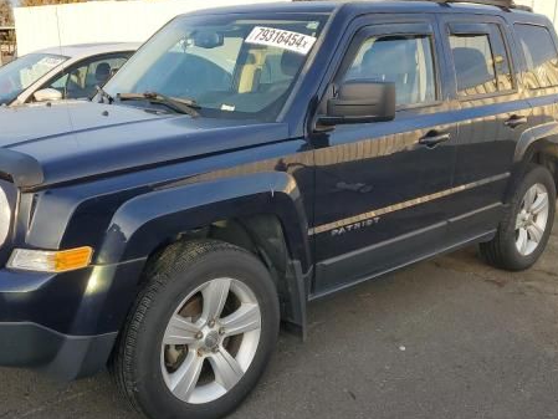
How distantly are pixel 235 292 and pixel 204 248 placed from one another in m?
0.33

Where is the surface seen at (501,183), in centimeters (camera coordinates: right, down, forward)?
(158, -19, 474)

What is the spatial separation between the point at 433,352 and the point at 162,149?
212 centimetres

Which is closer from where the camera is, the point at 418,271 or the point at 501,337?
the point at 501,337

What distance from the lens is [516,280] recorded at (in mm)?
5173

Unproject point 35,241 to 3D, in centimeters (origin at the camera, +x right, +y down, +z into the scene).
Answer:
(-91, 12, 238)

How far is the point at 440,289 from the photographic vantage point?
4895 mm

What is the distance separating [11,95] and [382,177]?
4.62 m

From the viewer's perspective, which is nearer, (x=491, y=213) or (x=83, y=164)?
(x=83, y=164)

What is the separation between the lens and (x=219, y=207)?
2813 mm

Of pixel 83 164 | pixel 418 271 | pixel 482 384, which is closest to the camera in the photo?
pixel 83 164

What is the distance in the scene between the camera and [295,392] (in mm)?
3346

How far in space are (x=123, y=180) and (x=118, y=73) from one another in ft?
5.99

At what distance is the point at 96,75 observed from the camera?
6900 millimetres

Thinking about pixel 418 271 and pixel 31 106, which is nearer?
pixel 31 106

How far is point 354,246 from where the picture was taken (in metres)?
3.63

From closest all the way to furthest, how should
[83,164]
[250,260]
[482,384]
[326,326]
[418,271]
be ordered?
[83,164] < [250,260] < [482,384] < [326,326] < [418,271]

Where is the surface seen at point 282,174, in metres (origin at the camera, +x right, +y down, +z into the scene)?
(0.02, -0.17, 3.09)

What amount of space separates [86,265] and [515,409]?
7.29 feet

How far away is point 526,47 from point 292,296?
294 centimetres

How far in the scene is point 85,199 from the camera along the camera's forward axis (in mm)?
2424

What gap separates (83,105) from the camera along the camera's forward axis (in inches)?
145
